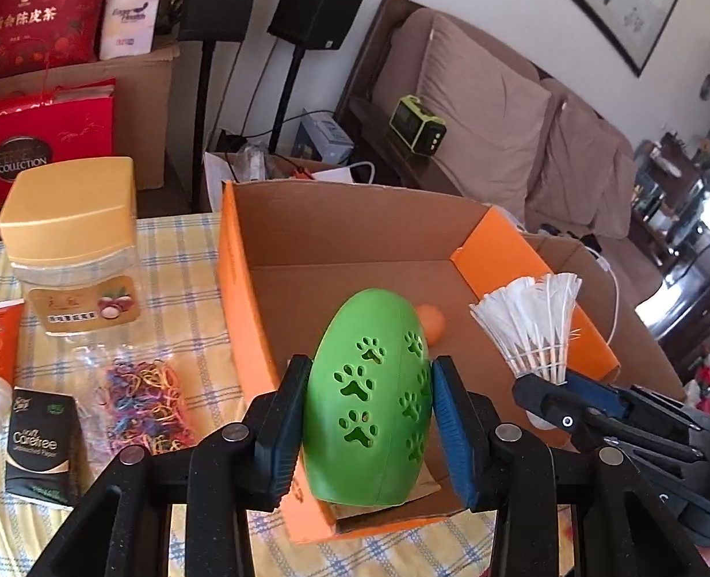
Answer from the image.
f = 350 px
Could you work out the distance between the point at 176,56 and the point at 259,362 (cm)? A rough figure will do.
The vector from the point at 176,56 to the point at 259,362 has a length of 55 cm.
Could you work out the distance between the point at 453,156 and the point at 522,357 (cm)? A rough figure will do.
The vector from the point at 453,156 to the point at 522,357 has a length of 78 cm.
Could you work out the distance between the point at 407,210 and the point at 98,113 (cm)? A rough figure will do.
The vector from the point at 407,210 to the point at 98,113 has a length of 44 cm.
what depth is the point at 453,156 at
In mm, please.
The range from the camera to the point at 453,156 is 844 mm.
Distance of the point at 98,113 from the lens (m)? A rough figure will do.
The point at 98,113 lies at roughly 0.36 m from the camera.
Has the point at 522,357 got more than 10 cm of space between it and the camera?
yes
